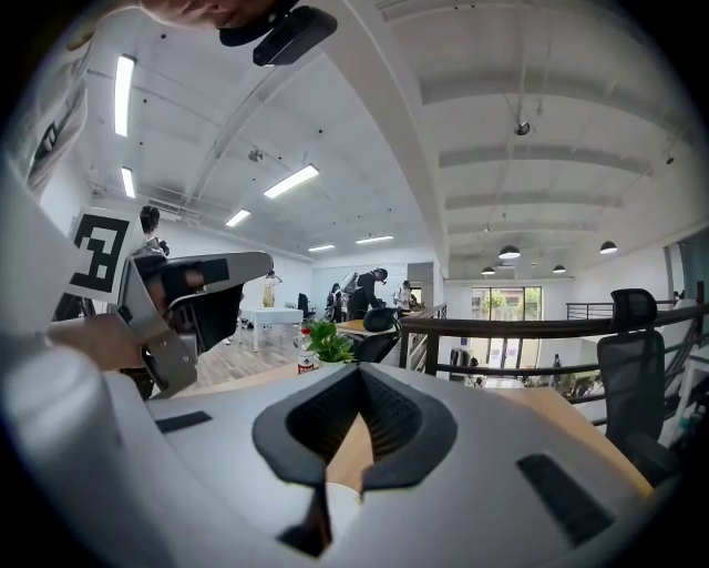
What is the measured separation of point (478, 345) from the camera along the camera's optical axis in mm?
5974

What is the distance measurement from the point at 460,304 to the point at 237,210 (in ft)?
27.965

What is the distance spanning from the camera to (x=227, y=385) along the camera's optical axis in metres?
0.461

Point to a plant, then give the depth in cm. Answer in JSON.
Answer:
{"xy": [327, 343], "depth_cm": 62.5}

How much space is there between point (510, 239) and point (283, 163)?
6972 mm

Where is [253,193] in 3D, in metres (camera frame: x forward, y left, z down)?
(3.609, 2.699, -2.287)

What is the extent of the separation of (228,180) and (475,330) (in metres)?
4.920

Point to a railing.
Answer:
(532, 327)

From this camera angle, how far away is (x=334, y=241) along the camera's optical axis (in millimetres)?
6399

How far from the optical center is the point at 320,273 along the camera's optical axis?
640.7 cm

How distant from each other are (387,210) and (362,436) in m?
4.941

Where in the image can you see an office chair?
(637,367)

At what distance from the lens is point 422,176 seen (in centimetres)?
125.1

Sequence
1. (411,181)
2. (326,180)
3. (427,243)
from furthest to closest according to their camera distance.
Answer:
(427,243)
(326,180)
(411,181)

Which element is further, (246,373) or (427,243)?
(427,243)

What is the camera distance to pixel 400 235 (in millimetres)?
5645

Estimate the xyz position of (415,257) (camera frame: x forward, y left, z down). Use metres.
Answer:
(5.405, -1.938, -0.820)

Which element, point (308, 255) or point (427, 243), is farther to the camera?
point (308, 255)

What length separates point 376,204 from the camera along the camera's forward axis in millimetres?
4286

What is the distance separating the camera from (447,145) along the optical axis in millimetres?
2187
